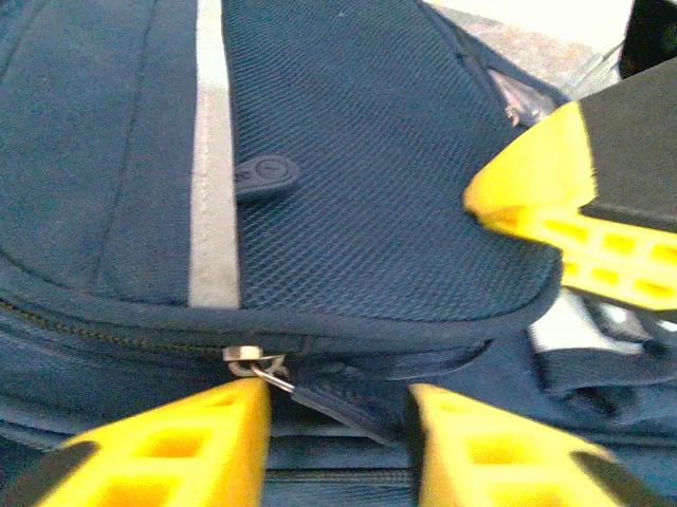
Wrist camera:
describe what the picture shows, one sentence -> A close-up of a dark blue bag with a mesh front panel, a pale strip and a metal zip pull, with yellow gripper parts around the edges.
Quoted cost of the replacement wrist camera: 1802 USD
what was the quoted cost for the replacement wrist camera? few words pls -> 1802 USD
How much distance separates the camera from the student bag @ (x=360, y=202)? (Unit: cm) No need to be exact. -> around 11 centimetres
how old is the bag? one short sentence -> The photo can't tell us how old the bag is.
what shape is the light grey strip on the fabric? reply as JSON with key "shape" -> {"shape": "long narrow strip"}
